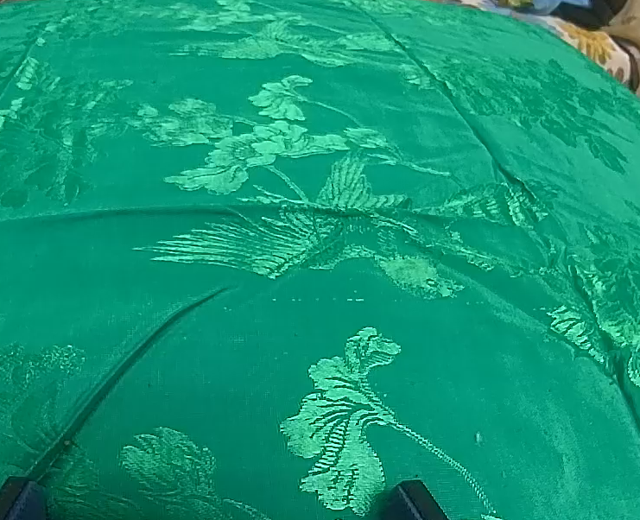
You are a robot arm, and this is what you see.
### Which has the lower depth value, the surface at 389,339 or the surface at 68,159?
The surface at 389,339

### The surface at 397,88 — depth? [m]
0.296m

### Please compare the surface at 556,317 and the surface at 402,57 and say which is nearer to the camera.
The surface at 556,317

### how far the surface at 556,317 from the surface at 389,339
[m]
0.067m

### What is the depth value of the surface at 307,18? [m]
0.380m

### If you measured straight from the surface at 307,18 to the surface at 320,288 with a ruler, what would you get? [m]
0.288m

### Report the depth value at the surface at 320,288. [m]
0.167m

